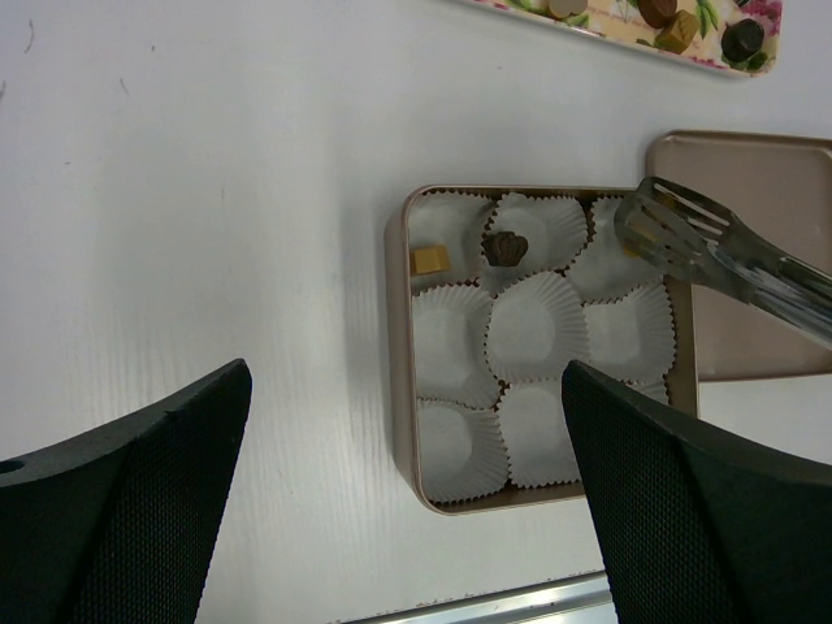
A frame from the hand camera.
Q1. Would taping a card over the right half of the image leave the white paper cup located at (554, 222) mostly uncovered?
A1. No.

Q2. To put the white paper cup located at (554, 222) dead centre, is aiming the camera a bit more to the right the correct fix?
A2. Yes.

